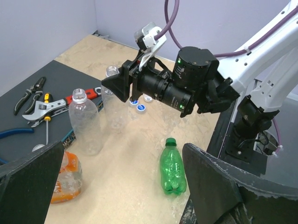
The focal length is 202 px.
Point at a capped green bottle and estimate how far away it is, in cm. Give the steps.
Position in the image: (172, 168)
Endpoints: (166, 139), (175, 195)
Apparent size = sqrt((175 - 166)^2 + (195 - 139)^2) = 57 px
True size ≈ 15.4 cm
Depth = focal length * true size / apparent size = 202 * 15.4 / 57 = 54.6 cm
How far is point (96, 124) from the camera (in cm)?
50.7
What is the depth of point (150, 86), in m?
0.40
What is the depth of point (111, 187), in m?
0.52
